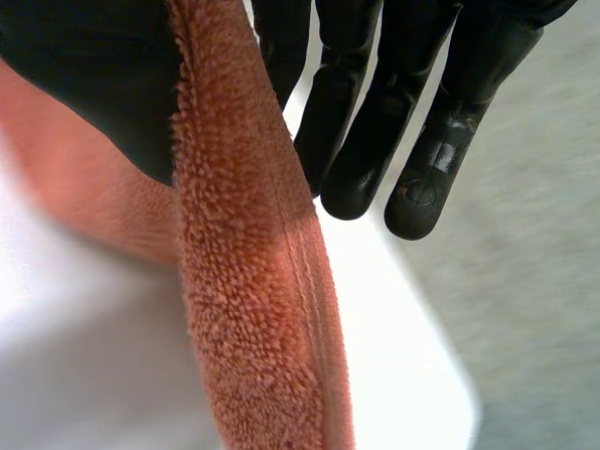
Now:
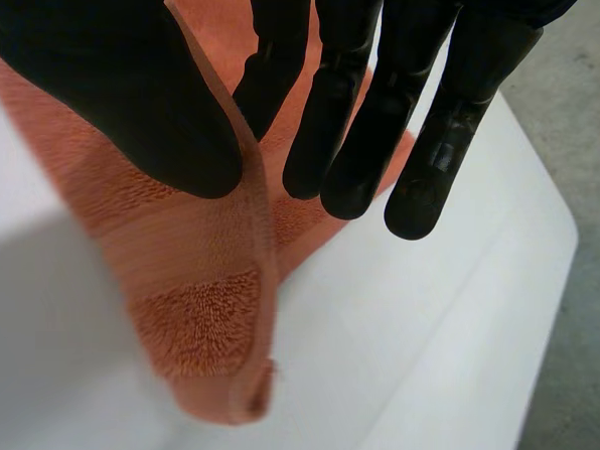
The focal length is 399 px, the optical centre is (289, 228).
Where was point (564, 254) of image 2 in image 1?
[468, 437]
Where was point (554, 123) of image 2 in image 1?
[458, 311]
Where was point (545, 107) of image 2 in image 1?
[450, 297]
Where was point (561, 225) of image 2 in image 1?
[466, 405]
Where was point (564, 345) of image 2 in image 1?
out of view
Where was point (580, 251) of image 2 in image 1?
[487, 425]
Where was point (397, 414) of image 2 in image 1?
out of view
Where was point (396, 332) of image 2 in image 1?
out of view
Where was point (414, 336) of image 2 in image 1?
out of view
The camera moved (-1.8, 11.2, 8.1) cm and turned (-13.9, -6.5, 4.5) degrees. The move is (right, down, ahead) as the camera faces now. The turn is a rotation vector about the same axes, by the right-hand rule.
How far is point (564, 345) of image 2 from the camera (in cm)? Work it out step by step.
Same point in image 1: out of view, so can't triangulate
Estimated depth ≈ 73.6 cm
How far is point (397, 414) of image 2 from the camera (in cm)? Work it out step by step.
Same point in image 1: out of view, so can't triangulate
Estimated depth ≈ 26.2 cm
